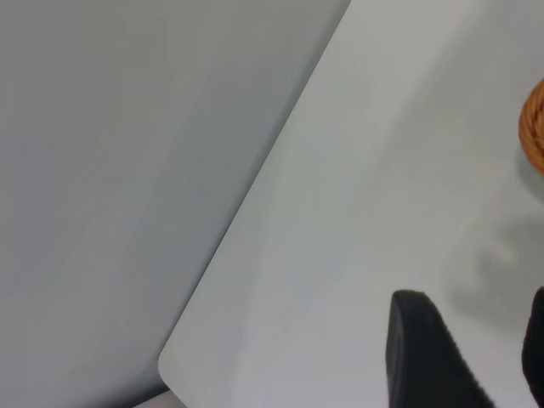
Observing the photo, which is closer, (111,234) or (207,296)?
(111,234)

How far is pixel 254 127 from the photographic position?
2.061 feet

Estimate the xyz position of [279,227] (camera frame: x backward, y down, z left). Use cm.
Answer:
(-66.2, 2.2, -0.2)

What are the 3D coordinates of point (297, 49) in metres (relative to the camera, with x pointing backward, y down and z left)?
(-0.606, -0.187, -0.022)

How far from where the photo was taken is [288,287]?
652mm

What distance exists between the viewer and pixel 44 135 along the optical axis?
0.429 metres

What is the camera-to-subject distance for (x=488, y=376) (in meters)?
0.125

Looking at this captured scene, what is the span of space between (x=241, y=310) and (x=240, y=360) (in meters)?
0.065

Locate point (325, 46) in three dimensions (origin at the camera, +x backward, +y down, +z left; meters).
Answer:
(-0.641, -0.201, -0.059)

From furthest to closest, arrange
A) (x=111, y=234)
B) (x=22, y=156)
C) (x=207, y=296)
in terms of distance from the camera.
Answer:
(x=207, y=296), (x=111, y=234), (x=22, y=156)

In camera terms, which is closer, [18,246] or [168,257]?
[18,246]

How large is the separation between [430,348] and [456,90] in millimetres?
511

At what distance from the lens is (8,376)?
0.552 meters

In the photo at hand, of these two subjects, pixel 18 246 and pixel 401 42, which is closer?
pixel 18 246

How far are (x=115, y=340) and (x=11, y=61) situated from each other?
389 millimetres

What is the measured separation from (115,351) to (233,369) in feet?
0.503

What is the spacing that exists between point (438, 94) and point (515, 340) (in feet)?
1.630

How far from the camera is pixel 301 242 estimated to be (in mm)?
645

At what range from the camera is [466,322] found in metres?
0.549

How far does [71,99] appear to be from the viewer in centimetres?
42.9

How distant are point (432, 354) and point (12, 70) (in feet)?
1.259

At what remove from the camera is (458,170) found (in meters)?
0.555

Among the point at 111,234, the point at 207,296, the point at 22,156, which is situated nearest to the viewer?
the point at 22,156
